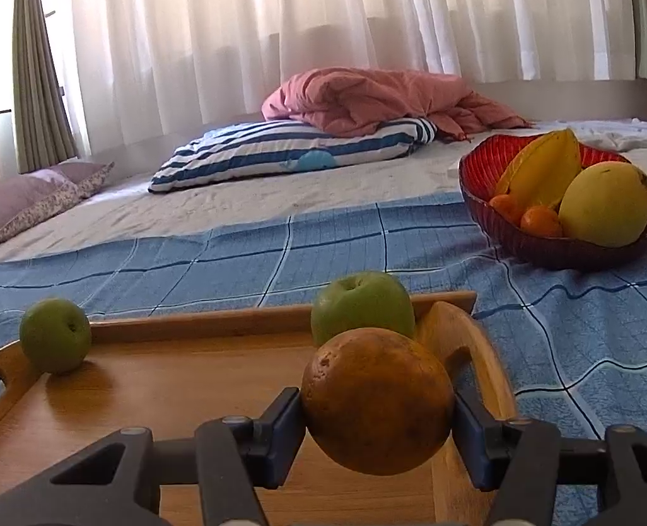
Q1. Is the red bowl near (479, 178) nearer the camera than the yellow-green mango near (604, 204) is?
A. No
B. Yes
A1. A. No

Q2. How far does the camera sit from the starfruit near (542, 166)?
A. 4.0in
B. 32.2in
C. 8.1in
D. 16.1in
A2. D. 16.1in

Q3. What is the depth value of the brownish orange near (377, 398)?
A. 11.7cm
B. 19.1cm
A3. A. 11.7cm

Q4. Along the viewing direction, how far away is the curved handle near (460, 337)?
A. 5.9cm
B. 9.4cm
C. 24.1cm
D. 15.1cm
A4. C. 24.1cm

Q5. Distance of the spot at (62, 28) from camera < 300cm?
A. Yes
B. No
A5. A. Yes

